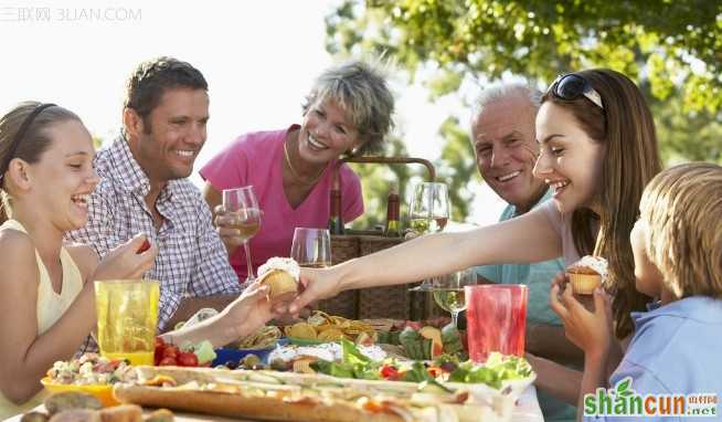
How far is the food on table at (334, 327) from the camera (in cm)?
369.1
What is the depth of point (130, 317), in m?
2.734
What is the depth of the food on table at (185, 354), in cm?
279.9
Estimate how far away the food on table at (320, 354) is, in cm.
292.0
